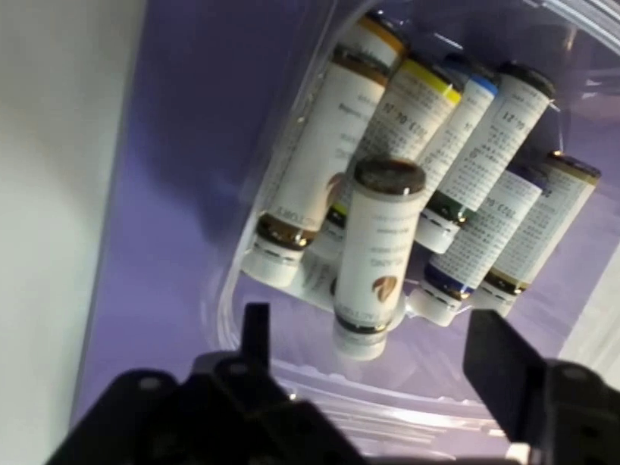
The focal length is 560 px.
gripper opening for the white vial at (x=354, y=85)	2 centimetres
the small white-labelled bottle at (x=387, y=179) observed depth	18 centimetres
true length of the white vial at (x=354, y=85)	8 centimetres
